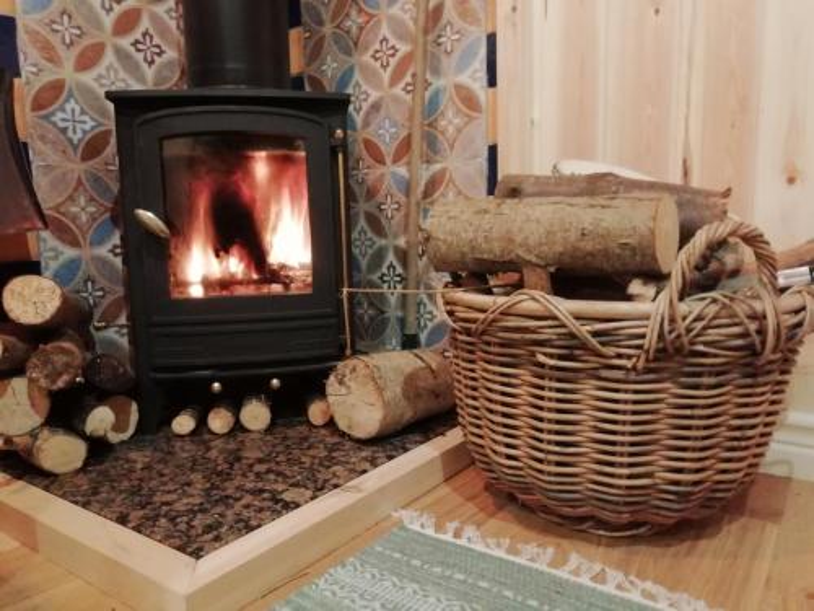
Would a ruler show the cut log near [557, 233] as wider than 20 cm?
Nope.
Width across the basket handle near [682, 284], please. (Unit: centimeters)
15.8
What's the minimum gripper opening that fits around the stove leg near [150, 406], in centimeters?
4.0
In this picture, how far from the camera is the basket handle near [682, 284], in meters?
1.183
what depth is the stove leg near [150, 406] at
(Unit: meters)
1.649
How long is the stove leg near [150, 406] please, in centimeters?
9.1
